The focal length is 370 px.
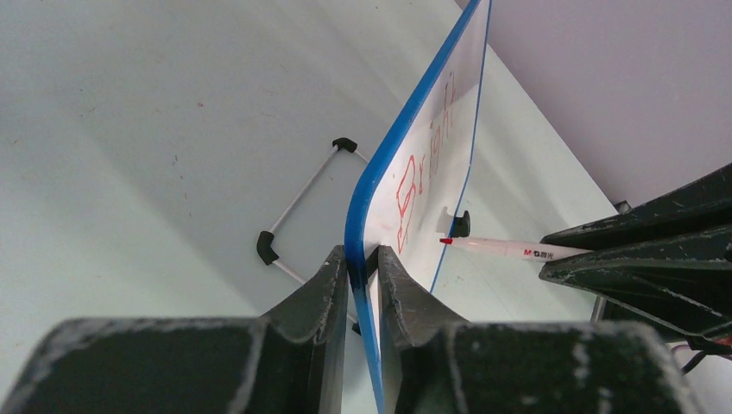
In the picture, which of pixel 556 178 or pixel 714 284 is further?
pixel 556 178

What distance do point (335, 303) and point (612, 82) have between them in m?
0.756

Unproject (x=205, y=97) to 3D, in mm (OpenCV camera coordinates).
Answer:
(-142, -96, 320)

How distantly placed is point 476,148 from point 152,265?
422 millimetres

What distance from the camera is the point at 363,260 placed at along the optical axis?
5.27 inches

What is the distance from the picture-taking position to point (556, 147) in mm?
674

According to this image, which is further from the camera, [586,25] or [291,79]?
[586,25]

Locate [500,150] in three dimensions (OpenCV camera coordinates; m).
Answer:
(0.197, -0.085, 0.555)

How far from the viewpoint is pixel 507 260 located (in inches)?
17.62

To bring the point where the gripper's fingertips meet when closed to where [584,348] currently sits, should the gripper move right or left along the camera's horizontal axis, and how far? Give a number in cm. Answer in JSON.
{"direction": "right", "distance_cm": 2.0}

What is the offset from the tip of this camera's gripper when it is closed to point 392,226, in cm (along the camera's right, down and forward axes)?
(1.2, -1.0, 1.8)

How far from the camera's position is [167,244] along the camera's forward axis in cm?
25.4

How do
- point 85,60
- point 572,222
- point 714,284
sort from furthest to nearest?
1. point 572,222
2. point 85,60
3. point 714,284

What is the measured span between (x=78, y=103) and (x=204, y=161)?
0.300 feet

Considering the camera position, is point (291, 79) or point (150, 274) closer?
point (150, 274)

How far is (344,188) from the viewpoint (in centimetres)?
35.9

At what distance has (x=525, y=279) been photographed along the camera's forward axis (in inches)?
17.72

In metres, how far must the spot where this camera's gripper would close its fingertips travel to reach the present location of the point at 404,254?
0.057

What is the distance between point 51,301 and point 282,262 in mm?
140

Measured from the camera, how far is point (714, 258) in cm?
14.9

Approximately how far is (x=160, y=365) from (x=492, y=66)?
2.432 ft

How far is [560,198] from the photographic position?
0.594 m

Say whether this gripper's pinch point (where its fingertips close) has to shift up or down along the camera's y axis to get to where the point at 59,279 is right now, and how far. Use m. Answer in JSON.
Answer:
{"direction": "down", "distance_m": 0.023}

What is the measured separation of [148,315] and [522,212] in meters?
0.456

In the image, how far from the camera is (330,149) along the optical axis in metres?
0.370

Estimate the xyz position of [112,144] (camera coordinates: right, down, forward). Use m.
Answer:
(-0.183, -0.045, 0.263)

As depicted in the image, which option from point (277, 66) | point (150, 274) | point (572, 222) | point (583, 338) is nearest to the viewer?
point (583, 338)
